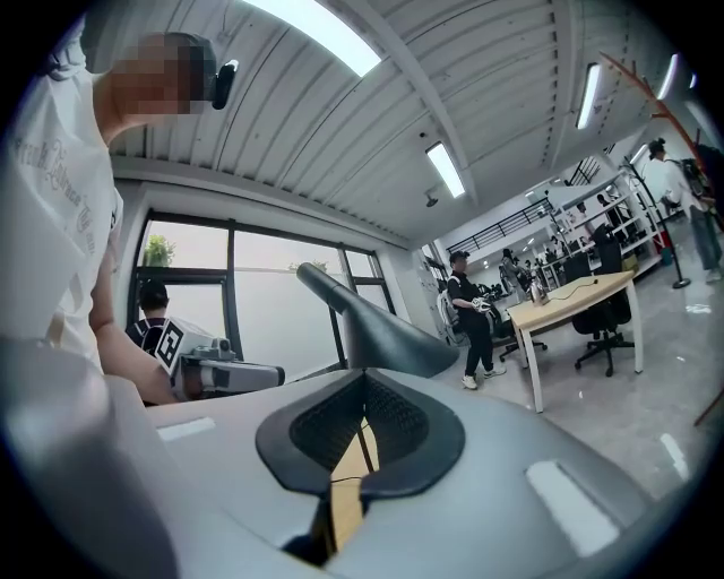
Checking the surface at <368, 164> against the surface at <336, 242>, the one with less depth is the surface at <368, 164>.
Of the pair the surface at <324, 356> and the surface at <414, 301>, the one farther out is the surface at <414, 301>.
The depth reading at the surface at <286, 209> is 1.89 m.
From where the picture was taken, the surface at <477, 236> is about 4.97 m away.
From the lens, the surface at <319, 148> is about 1.45 m away.
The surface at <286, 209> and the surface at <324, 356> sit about 1.86 m from each other.
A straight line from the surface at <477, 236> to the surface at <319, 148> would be 5.53 m long.
